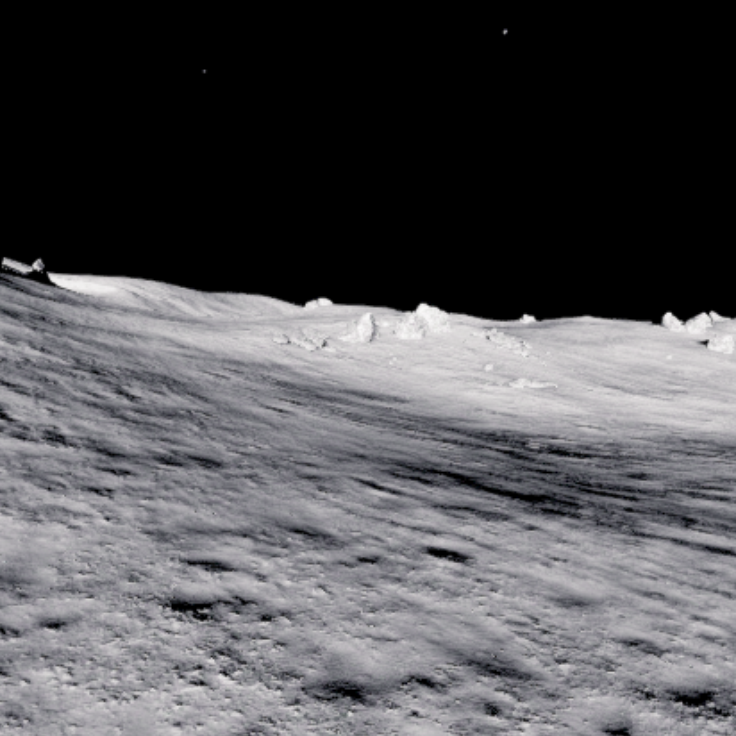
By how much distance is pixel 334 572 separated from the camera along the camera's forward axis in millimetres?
7948

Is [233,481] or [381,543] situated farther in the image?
[233,481]

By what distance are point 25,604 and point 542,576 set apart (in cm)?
701

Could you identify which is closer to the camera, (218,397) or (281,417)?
(281,417)

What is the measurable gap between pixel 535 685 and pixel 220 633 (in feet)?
11.4

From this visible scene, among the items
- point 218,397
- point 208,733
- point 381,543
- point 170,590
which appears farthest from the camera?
point 218,397

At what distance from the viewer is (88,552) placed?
758 cm

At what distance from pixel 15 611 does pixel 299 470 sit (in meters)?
7.06

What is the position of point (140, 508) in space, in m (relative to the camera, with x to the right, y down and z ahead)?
(-3.62, 2.29, 9.31)

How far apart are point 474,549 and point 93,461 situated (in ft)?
24.2

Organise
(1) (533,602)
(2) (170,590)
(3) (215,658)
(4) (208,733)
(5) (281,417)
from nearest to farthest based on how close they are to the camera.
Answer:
(4) (208,733), (3) (215,658), (2) (170,590), (1) (533,602), (5) (281,417)

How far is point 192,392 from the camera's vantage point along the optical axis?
20.7 meters

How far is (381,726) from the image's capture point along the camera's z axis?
16.4 ft

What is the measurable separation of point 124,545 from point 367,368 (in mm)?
31811

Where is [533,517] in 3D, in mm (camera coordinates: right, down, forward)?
(3606, 3274, 11975)

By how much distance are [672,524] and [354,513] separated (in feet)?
26.5

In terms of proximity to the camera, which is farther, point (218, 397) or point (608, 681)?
point (218, 397)

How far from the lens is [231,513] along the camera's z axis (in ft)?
31.6

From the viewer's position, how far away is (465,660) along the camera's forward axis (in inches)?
244

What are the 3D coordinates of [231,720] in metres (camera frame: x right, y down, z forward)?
(-1.18, 3.09, 4.86)

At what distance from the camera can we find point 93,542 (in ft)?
25.9

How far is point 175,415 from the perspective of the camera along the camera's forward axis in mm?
16152

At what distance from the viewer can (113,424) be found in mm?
14080
